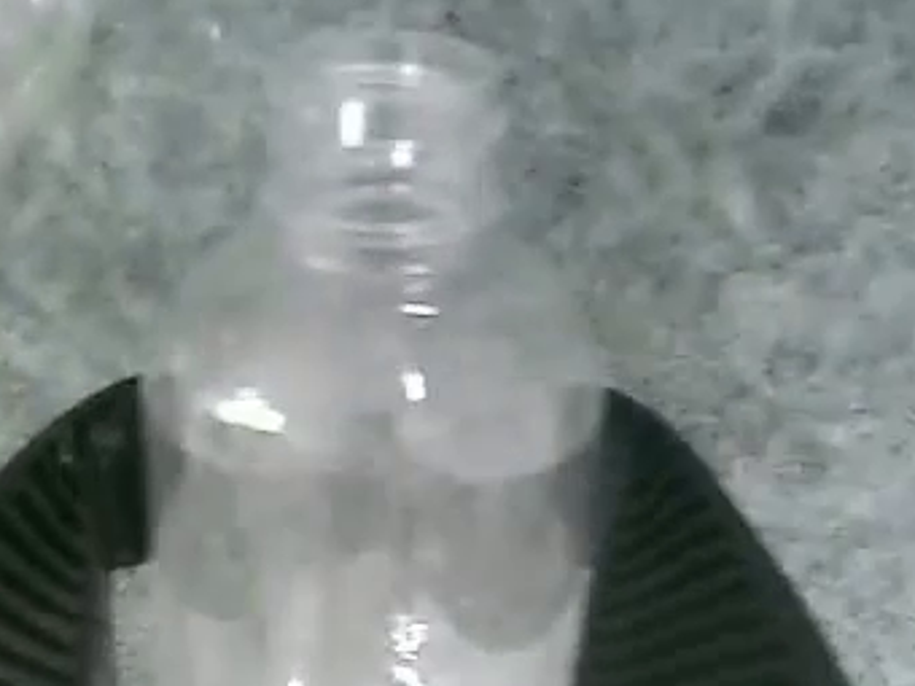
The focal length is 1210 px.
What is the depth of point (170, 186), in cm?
12.2
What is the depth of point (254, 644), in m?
0.123
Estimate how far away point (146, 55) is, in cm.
11.7
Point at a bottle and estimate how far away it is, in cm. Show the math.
Pixel: (378, 386)
Edge pixels: (154, 450), (593, 450)
Size in the image = 593 - 154 = 439 px
Actual size ≈ 4.2 cm
Distance from the camera = focal length · actual size / size in the image = 1210 · 4.2 / 439 = 11.6 cm
